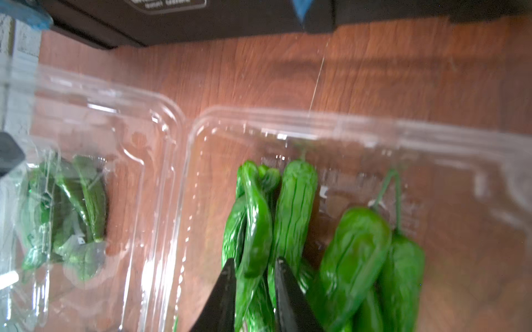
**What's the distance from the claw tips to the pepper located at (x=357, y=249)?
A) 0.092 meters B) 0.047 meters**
B

